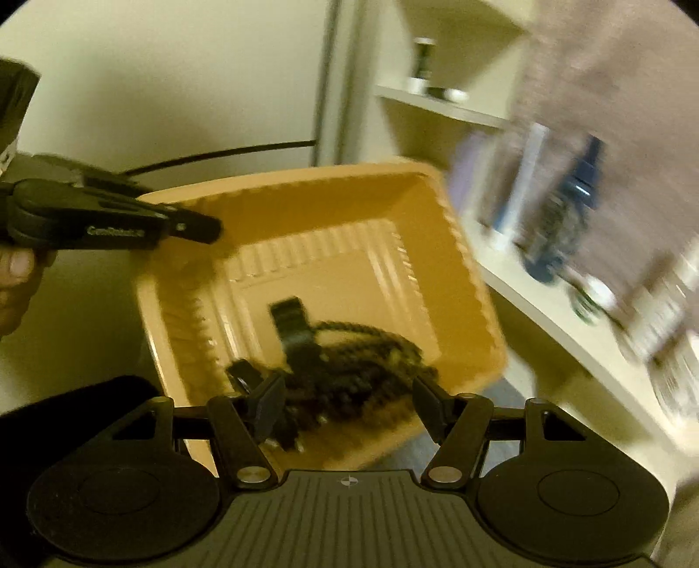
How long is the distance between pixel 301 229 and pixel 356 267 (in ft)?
0.209

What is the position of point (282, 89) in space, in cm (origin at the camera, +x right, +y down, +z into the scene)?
(-10.2, -32.8, 42.2)

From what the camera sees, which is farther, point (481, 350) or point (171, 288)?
point (481, 350)

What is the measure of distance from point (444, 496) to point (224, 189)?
214 mm

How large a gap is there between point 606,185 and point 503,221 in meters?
0.119

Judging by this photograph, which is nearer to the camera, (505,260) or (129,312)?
(505,260)

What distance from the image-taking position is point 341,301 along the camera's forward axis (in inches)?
11.62

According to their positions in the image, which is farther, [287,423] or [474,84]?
[474,84]

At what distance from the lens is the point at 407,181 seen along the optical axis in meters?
0.291

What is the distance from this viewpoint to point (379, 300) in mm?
313

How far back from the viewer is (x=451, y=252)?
0.974 feet

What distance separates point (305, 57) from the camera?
40.0 centimetres

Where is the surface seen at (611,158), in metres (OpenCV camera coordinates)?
(0.248, -0.134, 0.210)

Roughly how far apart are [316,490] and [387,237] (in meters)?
0.299

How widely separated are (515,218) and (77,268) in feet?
1.972

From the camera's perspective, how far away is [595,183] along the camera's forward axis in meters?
0.218

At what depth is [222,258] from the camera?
0.253 meters

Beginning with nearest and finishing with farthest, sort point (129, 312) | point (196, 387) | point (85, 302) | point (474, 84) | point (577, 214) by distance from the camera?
point (196, 387) → point (577, 214) → point (474, 84) → point (85, 302) → point (129, 312)

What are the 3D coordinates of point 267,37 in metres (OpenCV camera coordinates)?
(-0.118, -0.382, 0.348)

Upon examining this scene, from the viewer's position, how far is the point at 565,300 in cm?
27.2

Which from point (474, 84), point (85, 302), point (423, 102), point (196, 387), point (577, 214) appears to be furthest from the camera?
point (85, 302)

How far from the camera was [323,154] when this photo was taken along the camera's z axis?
53.1cm

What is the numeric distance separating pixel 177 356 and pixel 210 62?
1.325ft
